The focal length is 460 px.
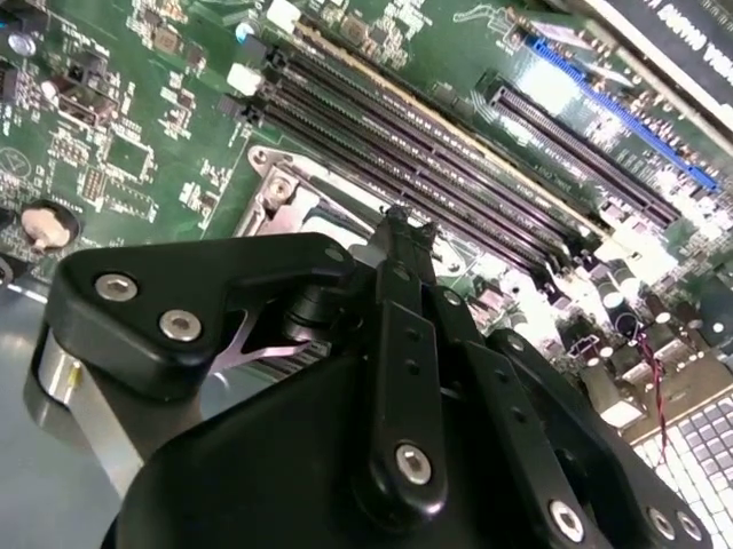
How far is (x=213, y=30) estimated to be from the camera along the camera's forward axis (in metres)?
0.151

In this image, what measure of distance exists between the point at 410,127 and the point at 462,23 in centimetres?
3.7

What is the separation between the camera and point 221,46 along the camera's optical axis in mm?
153

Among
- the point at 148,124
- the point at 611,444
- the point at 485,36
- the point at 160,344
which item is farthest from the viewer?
the point at 148,124

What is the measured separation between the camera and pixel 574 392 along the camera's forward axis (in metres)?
0.107

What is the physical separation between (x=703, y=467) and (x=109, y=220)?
0.270 meters

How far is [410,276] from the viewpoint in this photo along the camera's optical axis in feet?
0.393

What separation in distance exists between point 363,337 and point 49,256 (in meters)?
0.187

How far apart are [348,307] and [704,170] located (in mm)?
143

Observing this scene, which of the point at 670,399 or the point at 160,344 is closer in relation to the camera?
the point at 160,344

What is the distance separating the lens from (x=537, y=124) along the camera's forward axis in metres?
0.153

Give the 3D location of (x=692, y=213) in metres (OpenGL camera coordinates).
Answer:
(0.132, 0.024, -0.180)

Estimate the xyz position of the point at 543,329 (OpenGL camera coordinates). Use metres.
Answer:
(0.087, -0.028, -0.220)

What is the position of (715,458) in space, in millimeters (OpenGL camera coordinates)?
(141, -75, -181)

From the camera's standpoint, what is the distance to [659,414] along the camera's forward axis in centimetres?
18.9

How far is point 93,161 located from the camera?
0.181 meters

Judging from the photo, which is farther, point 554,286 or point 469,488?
point 554,286

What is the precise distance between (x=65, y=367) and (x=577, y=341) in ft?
0.662

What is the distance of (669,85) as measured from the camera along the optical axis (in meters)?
0.092

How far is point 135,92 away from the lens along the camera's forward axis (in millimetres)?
164

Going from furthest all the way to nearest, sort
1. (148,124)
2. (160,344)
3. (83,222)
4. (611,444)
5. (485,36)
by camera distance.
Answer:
(83,222) > (148,124) > (485,36) > (611,444) > (160,344)

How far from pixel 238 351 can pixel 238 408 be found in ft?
0.102

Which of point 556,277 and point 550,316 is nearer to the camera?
point 556,277
